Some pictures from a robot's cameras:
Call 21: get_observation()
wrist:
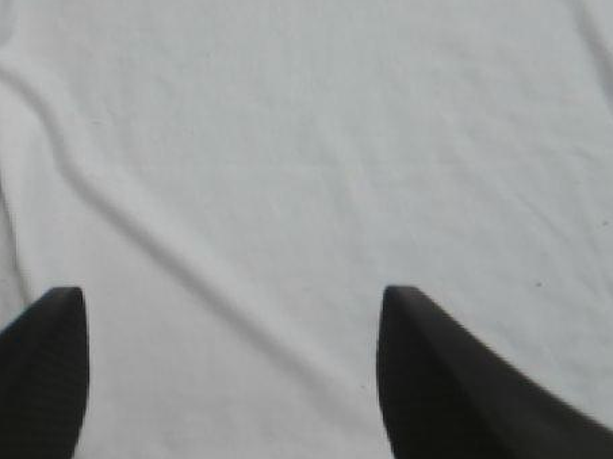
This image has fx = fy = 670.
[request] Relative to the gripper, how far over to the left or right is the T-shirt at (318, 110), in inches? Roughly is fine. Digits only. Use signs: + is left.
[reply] -2
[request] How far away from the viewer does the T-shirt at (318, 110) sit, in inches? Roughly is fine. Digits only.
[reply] 15
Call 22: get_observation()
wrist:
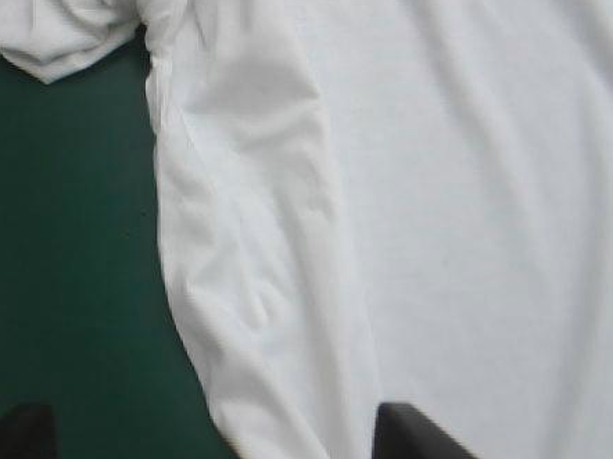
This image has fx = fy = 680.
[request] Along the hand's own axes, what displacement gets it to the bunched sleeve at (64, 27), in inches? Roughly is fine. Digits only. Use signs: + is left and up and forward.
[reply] [+3, +2, +12]
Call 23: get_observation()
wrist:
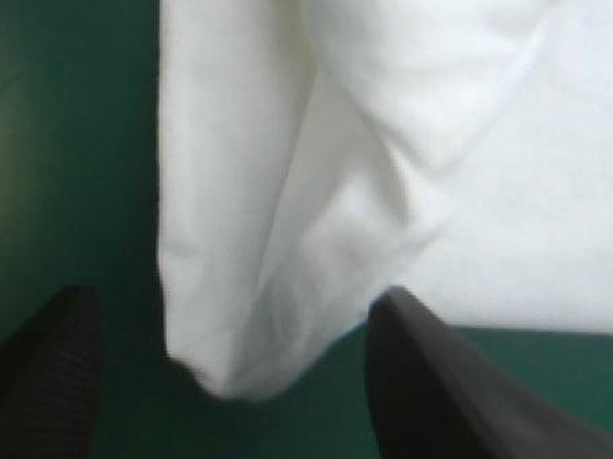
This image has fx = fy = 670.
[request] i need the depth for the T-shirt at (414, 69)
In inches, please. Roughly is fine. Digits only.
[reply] 4
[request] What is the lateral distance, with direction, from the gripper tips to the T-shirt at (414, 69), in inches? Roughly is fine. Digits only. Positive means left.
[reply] -1
